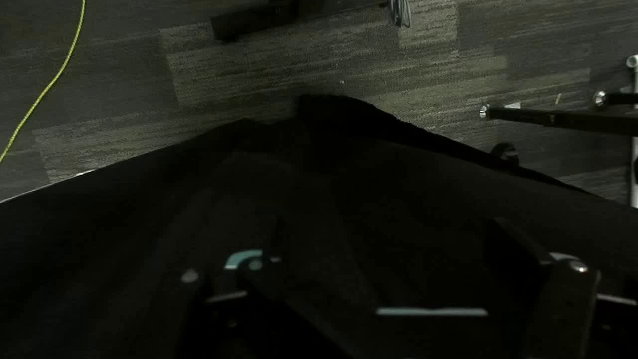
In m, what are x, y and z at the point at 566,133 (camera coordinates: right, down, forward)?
(0.977, -0.189, 1.452)

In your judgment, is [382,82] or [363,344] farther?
[382,82]

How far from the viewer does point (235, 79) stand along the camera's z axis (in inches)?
50.57

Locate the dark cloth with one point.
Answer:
[319, 169]

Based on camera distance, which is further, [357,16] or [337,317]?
[357,16]

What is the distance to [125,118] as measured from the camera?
1300 mm

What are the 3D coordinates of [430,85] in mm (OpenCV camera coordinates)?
(403, -355, 1346)

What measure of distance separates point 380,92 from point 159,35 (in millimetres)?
786

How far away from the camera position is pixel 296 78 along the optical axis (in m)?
1.30

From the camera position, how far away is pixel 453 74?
1.34 metres

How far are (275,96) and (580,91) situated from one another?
1.17 metres

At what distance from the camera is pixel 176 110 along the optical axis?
130.2 cm

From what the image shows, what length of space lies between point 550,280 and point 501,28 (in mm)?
1475

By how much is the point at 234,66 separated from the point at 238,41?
84mm

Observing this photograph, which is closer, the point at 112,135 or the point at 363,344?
the point at 363,344

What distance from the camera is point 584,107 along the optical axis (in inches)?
56.41

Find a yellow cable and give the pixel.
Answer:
(44, 91)

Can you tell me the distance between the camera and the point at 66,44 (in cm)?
122.7

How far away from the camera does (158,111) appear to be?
4.263 ft
